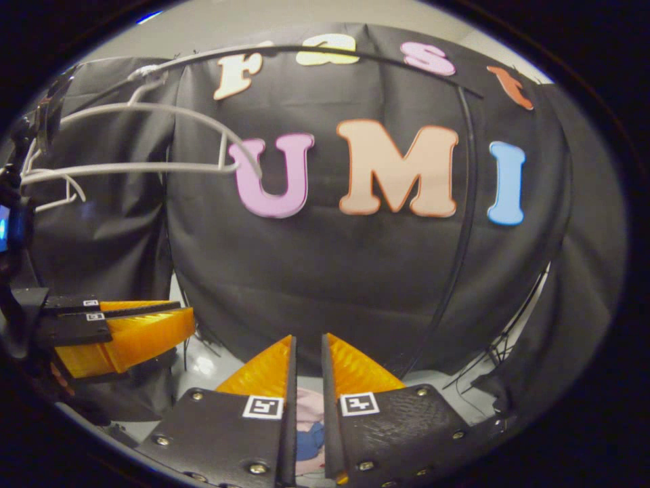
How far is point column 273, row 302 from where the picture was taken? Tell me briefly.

It's roughly 74.6 centimetres from the lens.

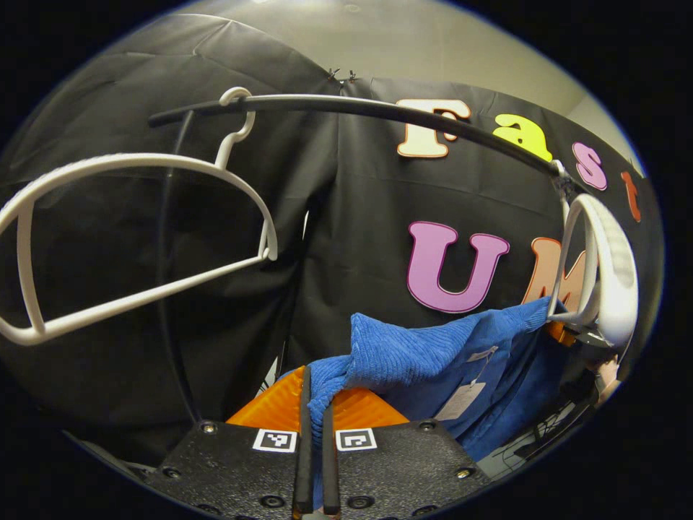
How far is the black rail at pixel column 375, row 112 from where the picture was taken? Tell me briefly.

It's roughly 14.5 centimetres from the lens.

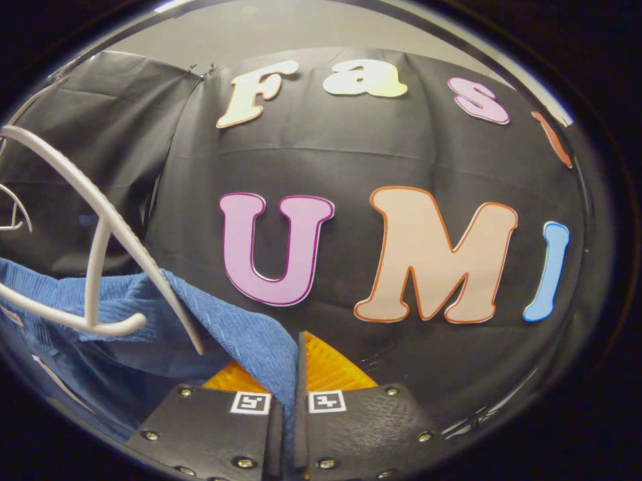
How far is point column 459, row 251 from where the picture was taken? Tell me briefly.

It's roughly 36.1 centimetres from the lens.

